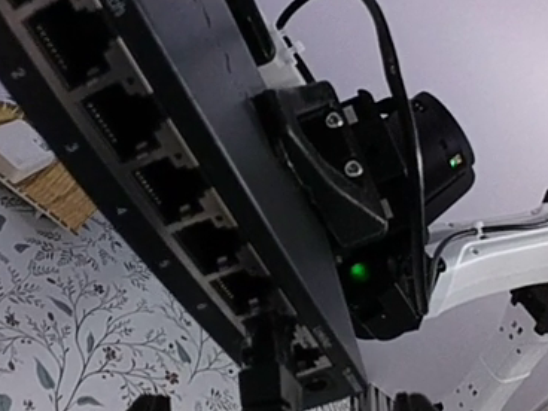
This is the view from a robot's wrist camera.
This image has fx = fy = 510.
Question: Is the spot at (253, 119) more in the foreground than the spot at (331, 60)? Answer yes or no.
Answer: Yes.

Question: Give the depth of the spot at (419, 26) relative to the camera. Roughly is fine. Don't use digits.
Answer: Seventy-one centimetres.

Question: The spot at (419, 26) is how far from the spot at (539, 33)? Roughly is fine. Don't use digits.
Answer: Twenty centimetres.

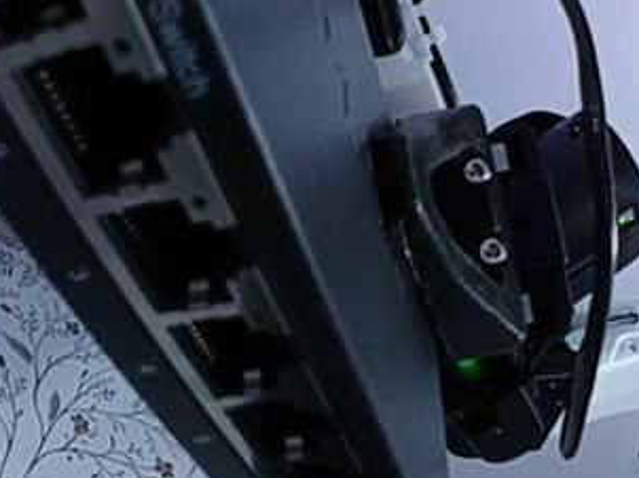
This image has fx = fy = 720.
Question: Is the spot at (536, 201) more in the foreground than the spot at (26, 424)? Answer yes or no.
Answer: Yes.

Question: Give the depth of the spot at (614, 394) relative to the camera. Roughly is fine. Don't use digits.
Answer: Thirty-four centimetres.

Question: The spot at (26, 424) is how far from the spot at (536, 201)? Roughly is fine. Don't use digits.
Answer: Thirty-six centimetres.

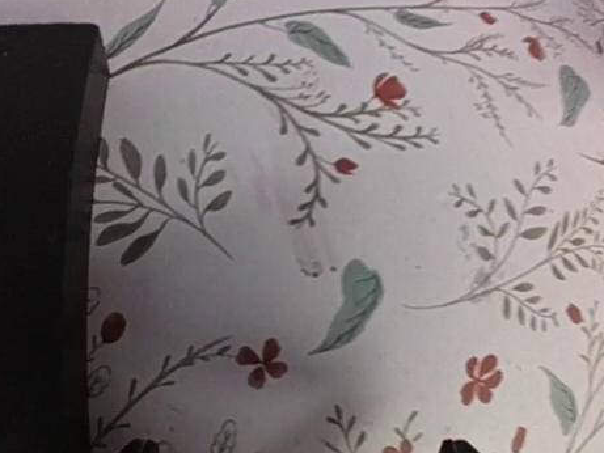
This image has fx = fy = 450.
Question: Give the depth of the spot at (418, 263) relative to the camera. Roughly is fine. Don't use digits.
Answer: Twelve centimetres.

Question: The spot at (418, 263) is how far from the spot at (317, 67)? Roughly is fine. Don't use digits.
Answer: Six centimetres.

